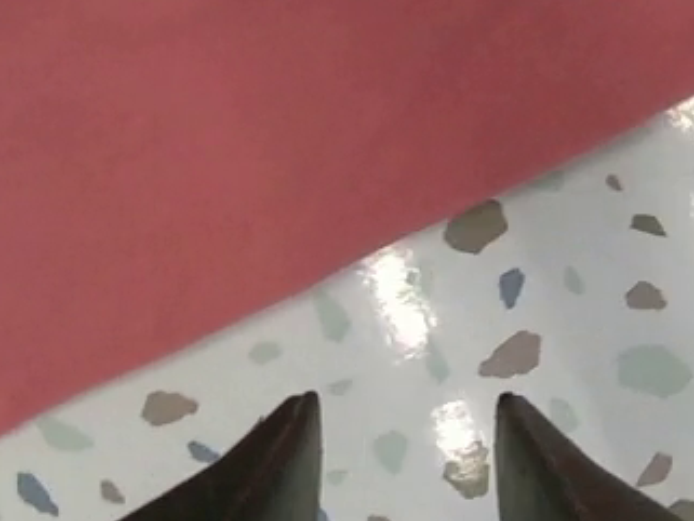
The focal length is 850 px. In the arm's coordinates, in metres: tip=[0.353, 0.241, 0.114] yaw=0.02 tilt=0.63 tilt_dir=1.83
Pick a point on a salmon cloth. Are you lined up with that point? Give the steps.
Salmon cloth: at (85, 63)
Spot straight below the gripper: (469, 282)
Error right in the picture ~ -0.116 m
Error up in the picture ~ 0.062 m
Picture right, in the arm's axes = (cos(yaw), sin(yaw)) = (cos(0.02), sin(0.02)) = (1.000, 0.020)
Picture up, in the arm's axes = (-sin(yaw), cos(yaw)) = (-0.020, 1.000)
Move = error right * picture right + error up * picture up = -0.116 * (1.000, 0.020) + 0.062 * (-0.020, 1.000) = (-0.117, 0.060) m
Goal = tip + move = (0.353, 0.241) + (-0.117, 0.060) = (0.236, 0.301) m
Length of the move = sqrt((-0.117)**2 + 0.060**2) = 0.131 m
Lined up (within 0.02 m)? 0.131 >= 0.02, so no
